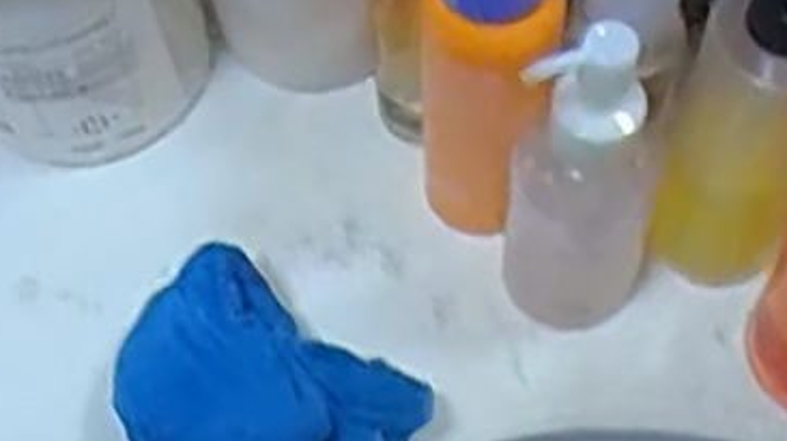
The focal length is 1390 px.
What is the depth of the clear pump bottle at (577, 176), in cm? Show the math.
Edge pixels: (602, 20), (562, 331)
Actual span ≈ 10.1 cm
Span in the image = √((602 - 562)² + (331 - 20)²) = 314 px
Depth = focal length · actual span / span in the image = 1390 · 10.1 / 314 = 44.7 cm
